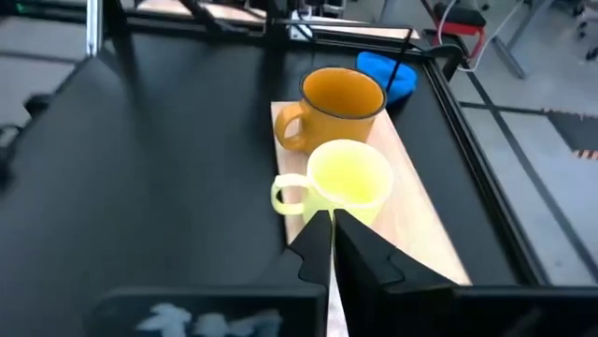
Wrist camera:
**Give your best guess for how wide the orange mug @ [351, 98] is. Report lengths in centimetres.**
8.9 cm

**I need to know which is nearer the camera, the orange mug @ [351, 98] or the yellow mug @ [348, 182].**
the yellow mug

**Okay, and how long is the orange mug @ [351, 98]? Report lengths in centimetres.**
12.8 cm

